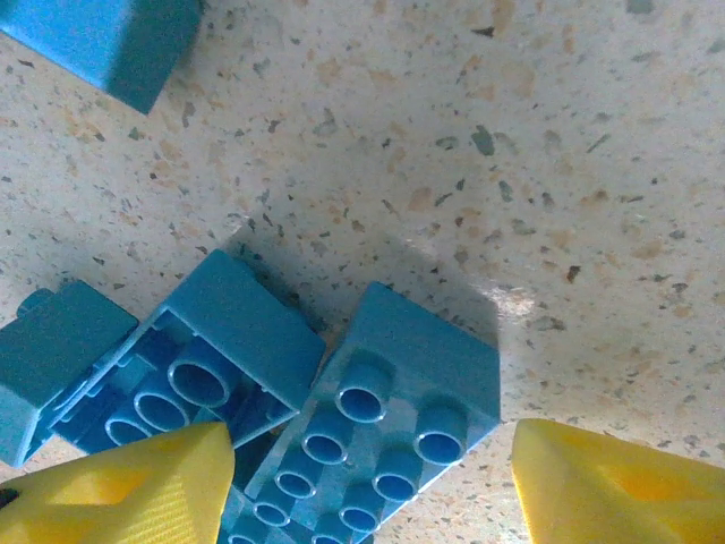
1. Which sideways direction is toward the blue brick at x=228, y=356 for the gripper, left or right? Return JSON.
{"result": "left"}
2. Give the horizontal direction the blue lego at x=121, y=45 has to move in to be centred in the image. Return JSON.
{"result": "right"}
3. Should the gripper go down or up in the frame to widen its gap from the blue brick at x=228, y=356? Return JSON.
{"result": "down"}
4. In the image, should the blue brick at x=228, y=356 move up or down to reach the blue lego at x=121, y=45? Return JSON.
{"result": "up"}
